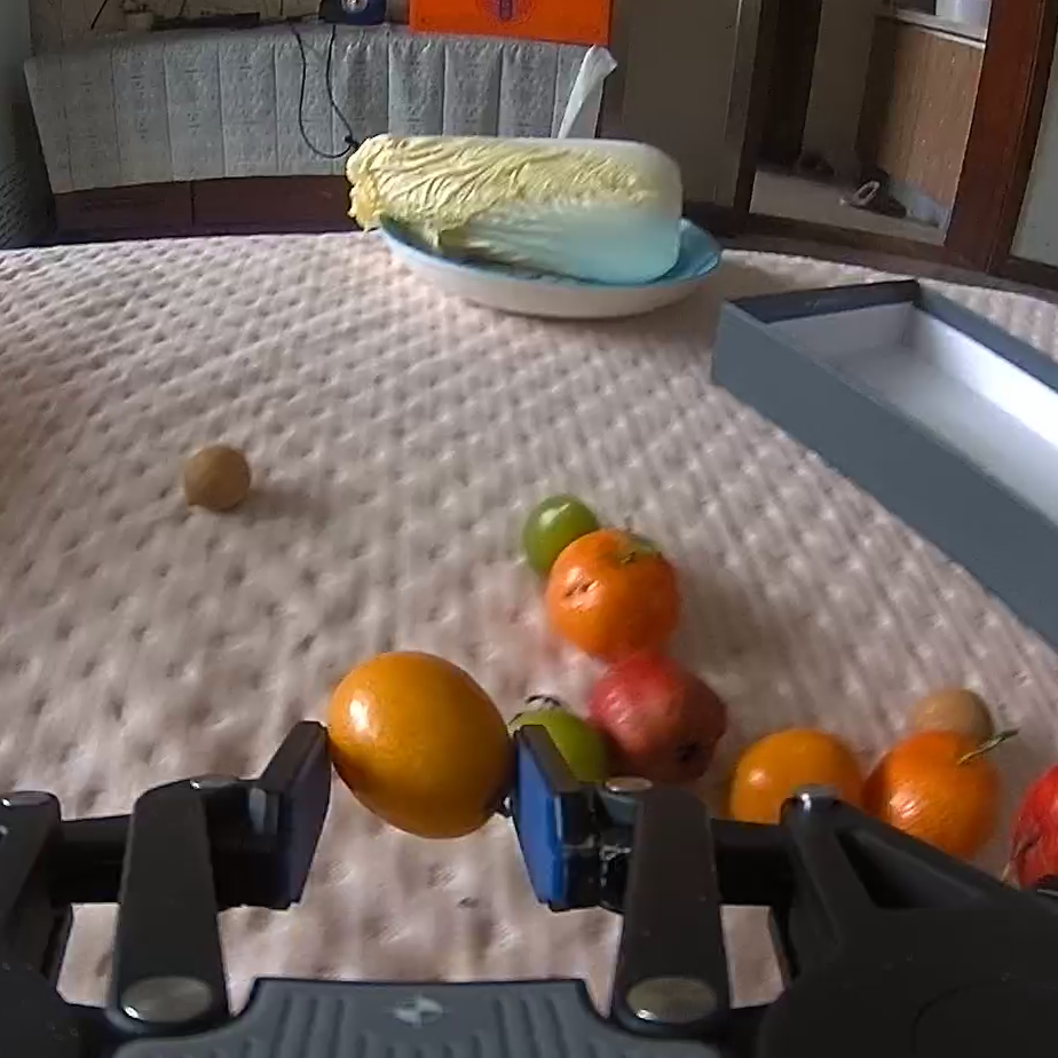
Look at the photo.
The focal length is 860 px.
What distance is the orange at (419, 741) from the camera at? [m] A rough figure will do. Around 0.14 m.
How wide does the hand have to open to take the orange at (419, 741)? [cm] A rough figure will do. Around 3 cm.
